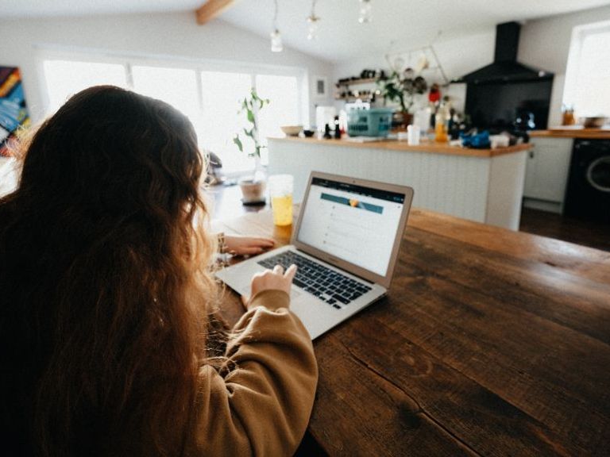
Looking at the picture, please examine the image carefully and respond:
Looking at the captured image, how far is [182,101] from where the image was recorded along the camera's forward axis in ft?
19.3

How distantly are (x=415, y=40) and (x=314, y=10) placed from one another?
64.7 inches

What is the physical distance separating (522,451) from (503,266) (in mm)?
560

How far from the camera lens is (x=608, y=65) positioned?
4.03m

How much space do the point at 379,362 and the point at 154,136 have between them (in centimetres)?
47

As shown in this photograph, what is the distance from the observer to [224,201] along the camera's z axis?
4326mm

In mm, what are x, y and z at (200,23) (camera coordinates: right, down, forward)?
(-1566, -3086, 5477)

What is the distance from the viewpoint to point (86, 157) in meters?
0.45

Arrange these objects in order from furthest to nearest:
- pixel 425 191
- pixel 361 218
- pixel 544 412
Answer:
pixel 425 191 → pixel 361 218 → pixel 544 412

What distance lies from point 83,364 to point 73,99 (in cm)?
34

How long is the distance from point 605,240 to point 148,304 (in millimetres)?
3770

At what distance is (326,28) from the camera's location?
5.53 meters

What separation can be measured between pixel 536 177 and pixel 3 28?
6.21 m

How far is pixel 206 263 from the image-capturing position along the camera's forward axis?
609mm

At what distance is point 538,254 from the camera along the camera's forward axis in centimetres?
96

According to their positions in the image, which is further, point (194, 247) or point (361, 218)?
point (361, 218)

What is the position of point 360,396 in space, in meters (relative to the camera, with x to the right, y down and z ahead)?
(0.08, 0.24, 0.52)

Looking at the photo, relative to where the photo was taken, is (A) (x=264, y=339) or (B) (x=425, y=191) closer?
(A) (x=264, y=339)

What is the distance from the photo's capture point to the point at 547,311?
27.4 inches

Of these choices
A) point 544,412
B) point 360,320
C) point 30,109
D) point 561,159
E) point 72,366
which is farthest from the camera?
point 30,109

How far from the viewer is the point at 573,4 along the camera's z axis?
12.5ft

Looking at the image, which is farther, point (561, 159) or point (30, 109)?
point (30, 109)

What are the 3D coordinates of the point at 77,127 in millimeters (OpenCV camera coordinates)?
(-286, -127, 461)
